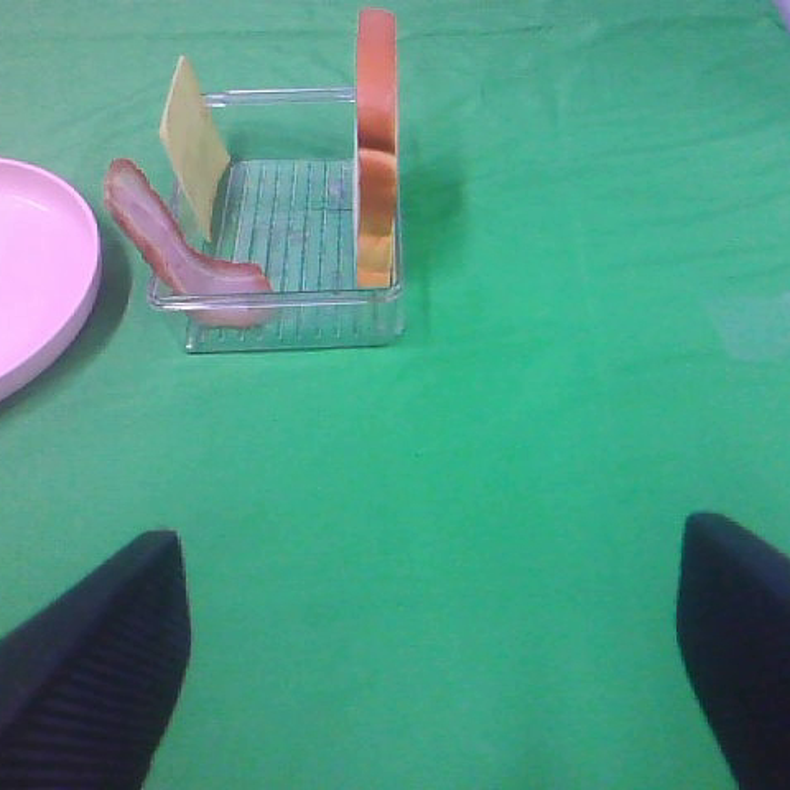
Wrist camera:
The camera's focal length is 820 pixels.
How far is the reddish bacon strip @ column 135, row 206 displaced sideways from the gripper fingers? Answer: Left by 13.8 centimetres
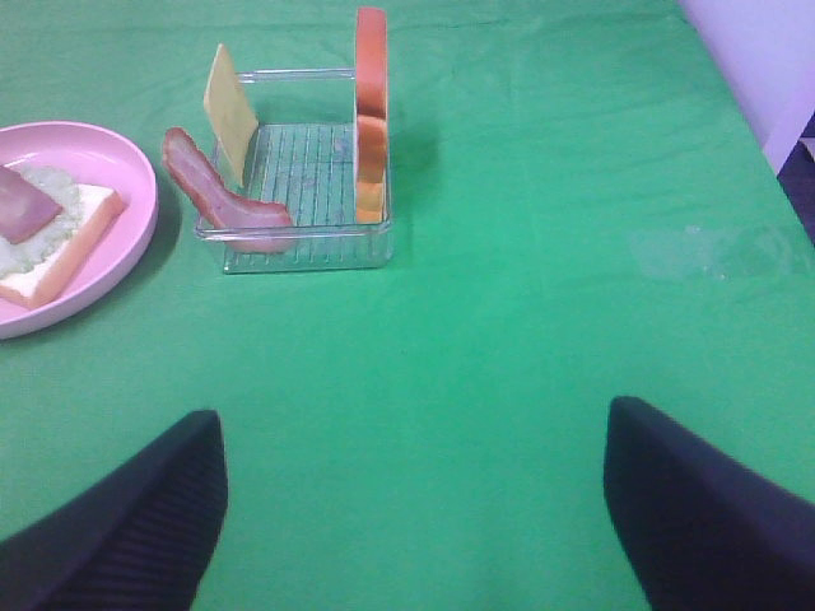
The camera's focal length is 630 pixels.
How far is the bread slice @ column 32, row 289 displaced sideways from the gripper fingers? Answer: Left by 24.0 centimetres
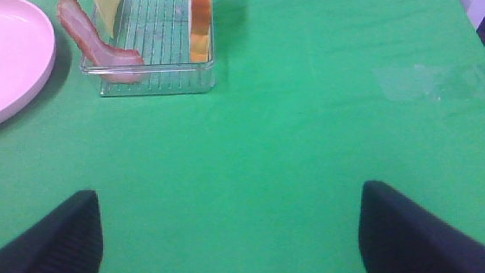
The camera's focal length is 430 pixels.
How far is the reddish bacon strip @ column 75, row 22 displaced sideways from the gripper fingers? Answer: Left by 13.7 centimetres
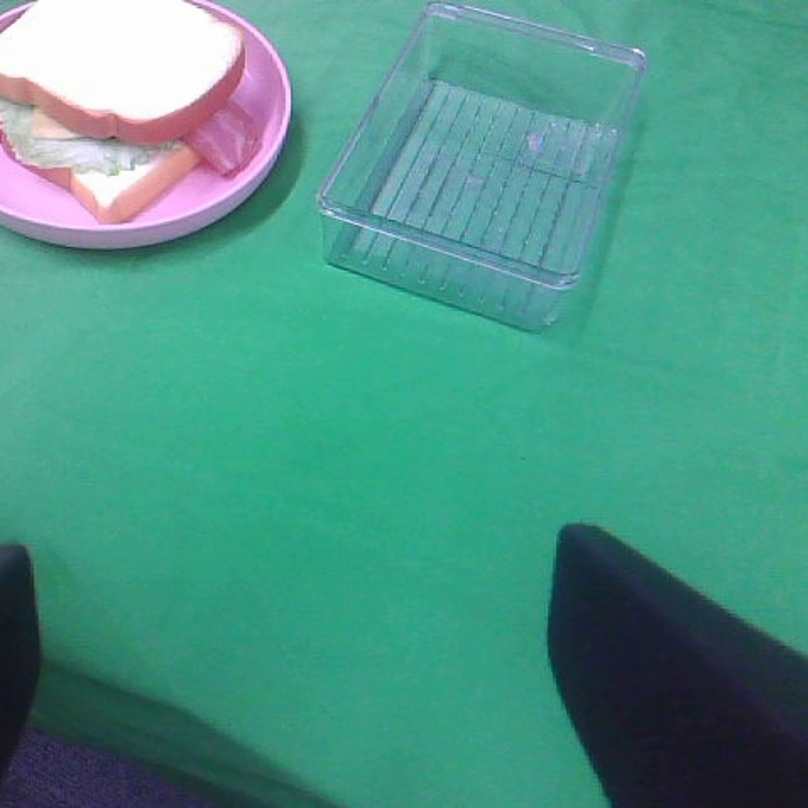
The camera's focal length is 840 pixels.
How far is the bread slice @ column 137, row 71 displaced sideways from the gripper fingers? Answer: Left by 7.0 centimetres
